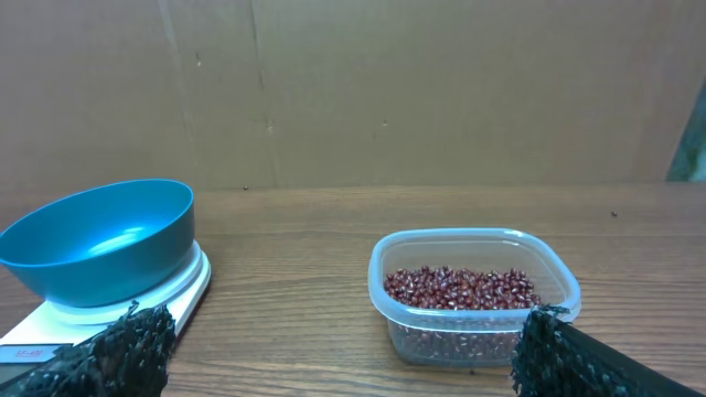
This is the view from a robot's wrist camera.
### Which vertical edge of the frame is not the closest one to the blue bowl at (86,270), left or right?
(A) right (B) left
(A)

### Which side edge of the image is the white scale at (57,325) close to, right or left?
(A) left (B) right
(A)

